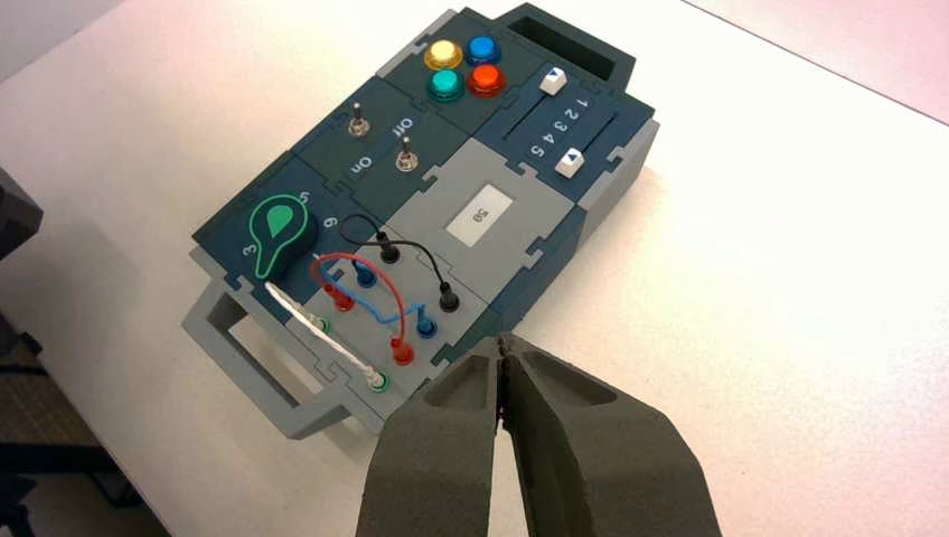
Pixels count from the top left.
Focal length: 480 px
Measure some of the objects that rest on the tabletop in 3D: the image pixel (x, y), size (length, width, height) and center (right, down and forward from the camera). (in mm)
- gray electronic task board: [421, 219]; [387, 221, 118]; [-30, -53, 387] mm

